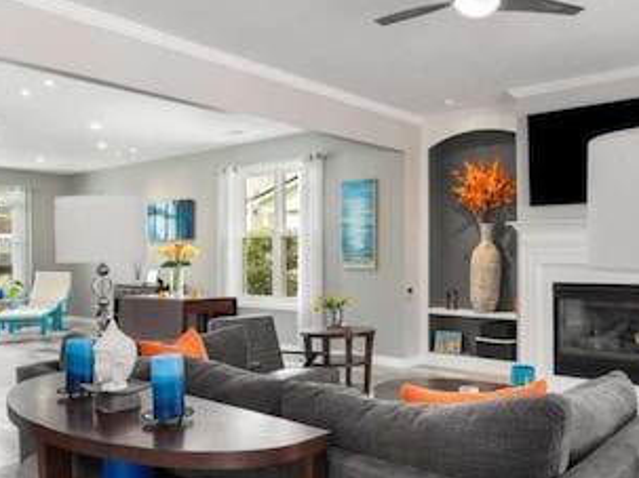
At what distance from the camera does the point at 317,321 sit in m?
7.52

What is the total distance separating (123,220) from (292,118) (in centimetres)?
302

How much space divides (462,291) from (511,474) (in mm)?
5406

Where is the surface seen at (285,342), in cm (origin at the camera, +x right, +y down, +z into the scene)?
(-39, 133, 798)

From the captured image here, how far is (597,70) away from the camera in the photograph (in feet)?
15.7

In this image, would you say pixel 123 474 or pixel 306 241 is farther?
pixel 306 241

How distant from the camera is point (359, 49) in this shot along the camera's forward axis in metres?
4.56

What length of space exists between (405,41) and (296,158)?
368cm

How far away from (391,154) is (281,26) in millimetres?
2872

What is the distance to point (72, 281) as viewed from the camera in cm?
1106

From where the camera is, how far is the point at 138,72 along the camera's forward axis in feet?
14.0

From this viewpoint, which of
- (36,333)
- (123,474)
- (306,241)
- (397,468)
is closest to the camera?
(397,468)

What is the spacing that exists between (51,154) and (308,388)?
30.0ft

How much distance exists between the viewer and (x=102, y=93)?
623cm

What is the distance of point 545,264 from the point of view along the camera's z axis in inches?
204

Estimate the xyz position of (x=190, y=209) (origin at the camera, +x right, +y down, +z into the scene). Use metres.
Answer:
(-1.82, -0.42, 9.41)

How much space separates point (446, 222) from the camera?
6.70 m

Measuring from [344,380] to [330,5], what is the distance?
317cm

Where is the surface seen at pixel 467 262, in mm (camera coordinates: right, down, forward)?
(1608, 253, 6502)

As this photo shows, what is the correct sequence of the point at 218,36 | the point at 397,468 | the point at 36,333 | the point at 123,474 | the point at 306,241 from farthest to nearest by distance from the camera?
the point at 36,333 → the point at 306,241 → the point at 218,36 → the point at 123,474 → the point at 397,468

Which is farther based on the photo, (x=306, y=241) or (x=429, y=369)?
(x=306, y=241)

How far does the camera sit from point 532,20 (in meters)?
3.85

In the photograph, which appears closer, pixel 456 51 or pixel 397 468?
pixel 397 468
